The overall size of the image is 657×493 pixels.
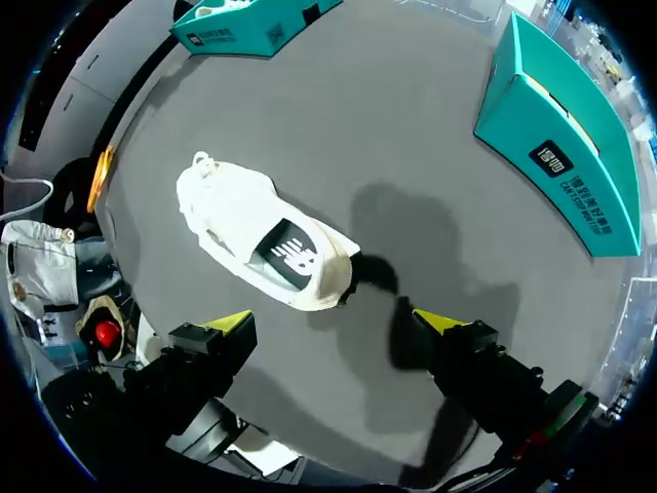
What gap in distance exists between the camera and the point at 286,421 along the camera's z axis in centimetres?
25.6

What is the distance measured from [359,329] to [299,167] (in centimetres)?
22.6

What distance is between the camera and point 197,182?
22.1 cm

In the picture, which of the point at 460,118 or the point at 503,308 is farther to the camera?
the point at 460,118

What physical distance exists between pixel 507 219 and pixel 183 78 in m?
0.78

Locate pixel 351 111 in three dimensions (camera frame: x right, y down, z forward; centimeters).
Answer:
(2.7, -18.2, 27.9)

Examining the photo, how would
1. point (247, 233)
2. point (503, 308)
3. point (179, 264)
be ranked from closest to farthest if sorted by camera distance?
point (247, 233) → point (503, 308) → point (179, 264)

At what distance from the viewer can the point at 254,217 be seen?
191 millimetres

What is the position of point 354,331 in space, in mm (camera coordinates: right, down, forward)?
(27, 119, 255)

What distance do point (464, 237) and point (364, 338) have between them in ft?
0.59

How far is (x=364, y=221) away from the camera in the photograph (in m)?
0.27

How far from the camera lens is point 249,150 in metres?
0.30

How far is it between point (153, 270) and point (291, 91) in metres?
0.42

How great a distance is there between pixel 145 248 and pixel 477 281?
1.941 feet

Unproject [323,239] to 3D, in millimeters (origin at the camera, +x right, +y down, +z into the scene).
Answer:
(-8, 3, 179)

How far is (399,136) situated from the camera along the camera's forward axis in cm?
26.5

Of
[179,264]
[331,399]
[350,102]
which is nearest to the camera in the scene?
[331,399]

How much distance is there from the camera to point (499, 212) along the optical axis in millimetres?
234

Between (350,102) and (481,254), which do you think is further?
(350,102)

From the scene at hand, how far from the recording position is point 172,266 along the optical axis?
312mm

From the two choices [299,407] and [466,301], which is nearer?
[466,301]

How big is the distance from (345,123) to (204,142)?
0.26 meters

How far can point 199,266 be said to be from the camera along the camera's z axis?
0.988 ft
